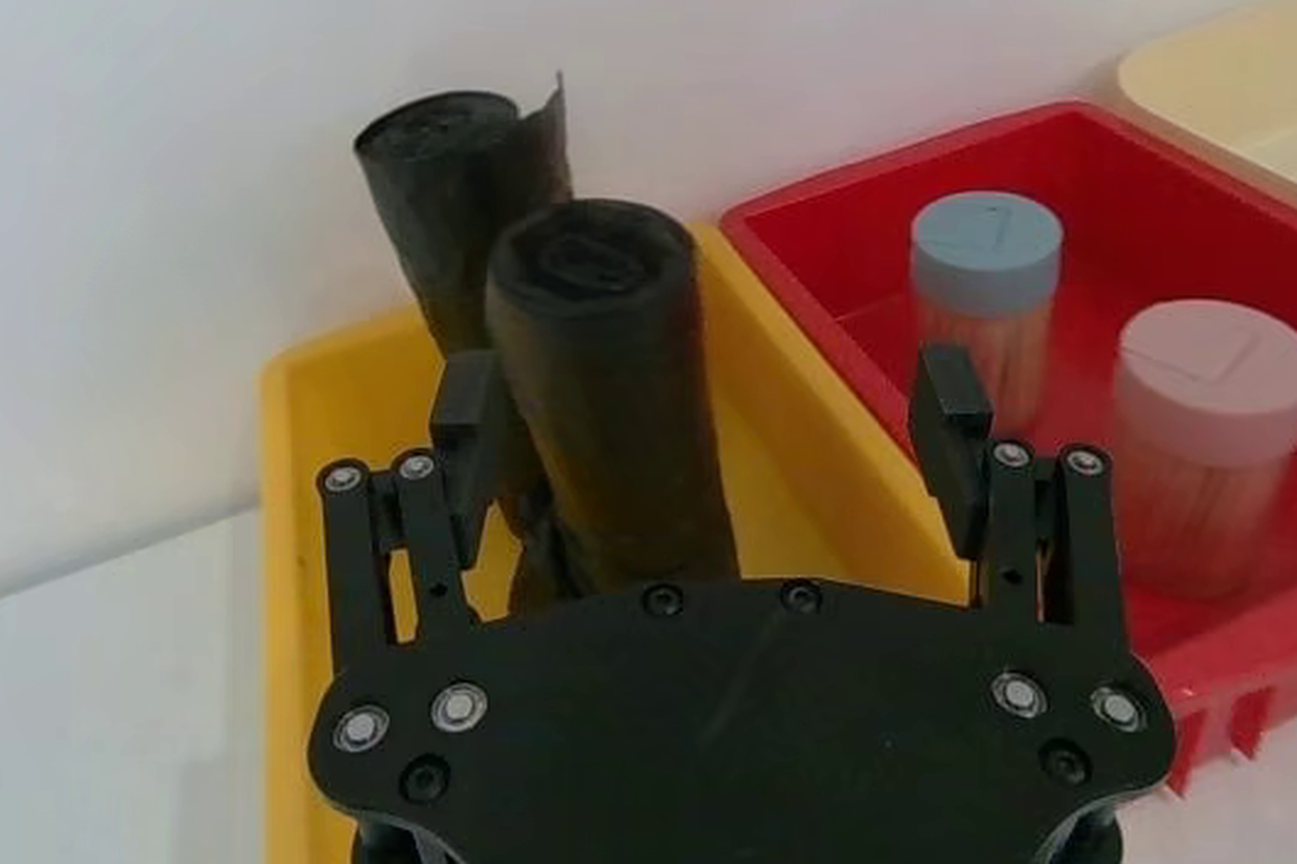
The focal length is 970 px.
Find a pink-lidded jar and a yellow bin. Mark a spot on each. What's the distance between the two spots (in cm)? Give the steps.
Pink-lidded jar: pixel (1217, 380), depth ≈ 26.1 cm
Yellow bin: pixel (833, 502), depth ≈ 31.3 cm
Gap in the image plane ≈ 10.6 cm
Depth gap = 31.3 - 26.1 = 5.2 cm
Distance = √(gap in the image plane² + depth gap²) = √(10.6² + 5.2²) = 11.8 cm
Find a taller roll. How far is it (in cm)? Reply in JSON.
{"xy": [593, 287], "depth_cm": 19.9}
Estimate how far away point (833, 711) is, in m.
0.10
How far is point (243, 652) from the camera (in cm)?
33.8
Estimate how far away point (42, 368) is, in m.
0.35
